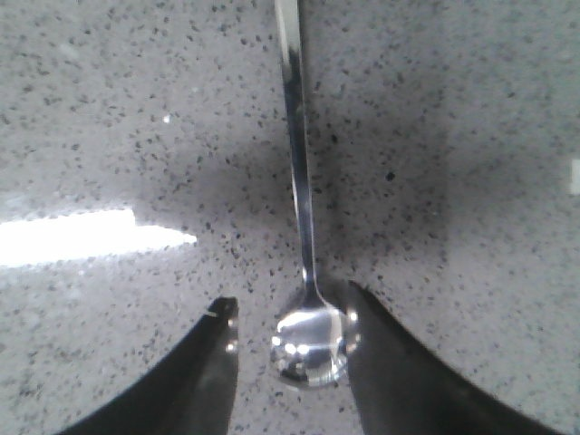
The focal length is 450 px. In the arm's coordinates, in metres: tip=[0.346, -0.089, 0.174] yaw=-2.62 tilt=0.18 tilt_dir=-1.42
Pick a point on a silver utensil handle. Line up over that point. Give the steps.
Silver utensil handle: at (291, 91)
Going straight down, the gripper lands at: (286, 256)
Error right in the image ≈ 0.005 m
Error up in the image ≈ 0.064 m
Image right, in the arm's axes = (cos(yaw), sin(yaw)) = (cos(-2.62), sin(-2.62)) = (-0.867, -0.498)
Image up, in the arm's axes = (-sin(yaw), cos(yaw)) = (0.498, -0.867)
Move = error right × image right + error up × image up = 0.005 × (-0.867, -0.498) + 0.064 × (0.498, -0.867) = (0.028, -0.058) m
Target = tip + move = (0.346, -0.089) + (0.028, -0.058) = (0.374, -0.147) m
Length of the move = √(0.028² + (-0.058)²) = 0.064 m
Lined up before moving (within 0.02 m)? 0.064 ≥ 0.02, so no
